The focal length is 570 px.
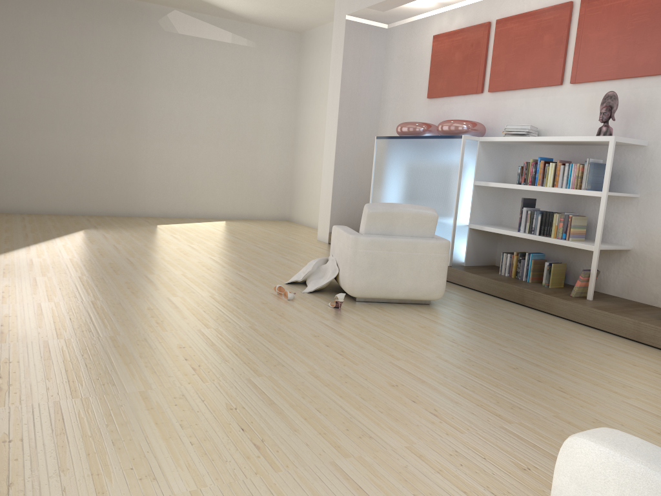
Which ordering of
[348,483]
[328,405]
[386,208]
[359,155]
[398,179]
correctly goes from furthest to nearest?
[359,155] → [398,179] → [386,208] → [328,405] → [348,483]

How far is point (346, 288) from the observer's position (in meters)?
4.83

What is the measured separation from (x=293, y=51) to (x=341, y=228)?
22.3ft

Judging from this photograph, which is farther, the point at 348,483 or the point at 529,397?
the point at 529,397

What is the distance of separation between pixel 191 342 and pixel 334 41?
6.06 meters

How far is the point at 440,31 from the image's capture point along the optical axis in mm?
7331

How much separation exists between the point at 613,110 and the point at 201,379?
417cm

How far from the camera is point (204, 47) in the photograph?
33.1 ft

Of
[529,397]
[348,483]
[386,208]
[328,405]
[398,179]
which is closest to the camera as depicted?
[348,483]

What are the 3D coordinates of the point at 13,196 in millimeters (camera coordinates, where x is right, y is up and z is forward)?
(-5006, 810, 9033)

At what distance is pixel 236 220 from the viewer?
10.7 meters

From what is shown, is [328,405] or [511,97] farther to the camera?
[511,97]

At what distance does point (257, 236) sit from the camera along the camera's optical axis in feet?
28.3

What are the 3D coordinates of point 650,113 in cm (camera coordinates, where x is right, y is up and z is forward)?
(276, 115, 493)

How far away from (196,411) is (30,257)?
399 cm

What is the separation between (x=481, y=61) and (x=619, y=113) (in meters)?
1.93

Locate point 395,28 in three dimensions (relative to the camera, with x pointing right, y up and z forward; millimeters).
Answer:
(928, 3144, 8188)

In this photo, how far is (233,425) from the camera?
2.44 metres

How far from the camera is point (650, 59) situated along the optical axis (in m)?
4.90

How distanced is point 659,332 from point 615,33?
275 cm

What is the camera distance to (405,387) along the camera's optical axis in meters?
3.03

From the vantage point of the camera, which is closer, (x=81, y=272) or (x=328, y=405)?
(x=328, y=405)

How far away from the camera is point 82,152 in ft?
30.9
